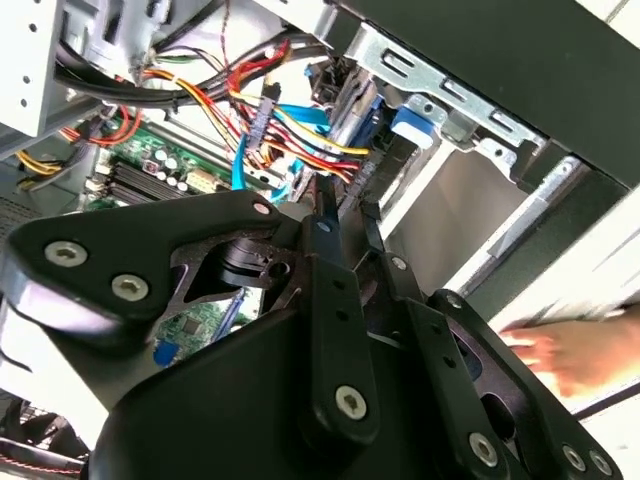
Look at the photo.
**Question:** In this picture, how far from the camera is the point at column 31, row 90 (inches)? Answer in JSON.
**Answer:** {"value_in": 6}

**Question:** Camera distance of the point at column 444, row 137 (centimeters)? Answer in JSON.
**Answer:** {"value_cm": 16}

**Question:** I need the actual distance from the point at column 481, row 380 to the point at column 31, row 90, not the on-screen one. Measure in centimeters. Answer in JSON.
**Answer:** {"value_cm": 19}

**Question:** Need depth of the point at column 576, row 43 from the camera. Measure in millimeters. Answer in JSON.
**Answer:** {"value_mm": 128}

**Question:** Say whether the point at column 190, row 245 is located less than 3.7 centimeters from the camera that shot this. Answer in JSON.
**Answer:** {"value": false}

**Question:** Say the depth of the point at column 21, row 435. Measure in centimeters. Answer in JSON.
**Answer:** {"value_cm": 31}

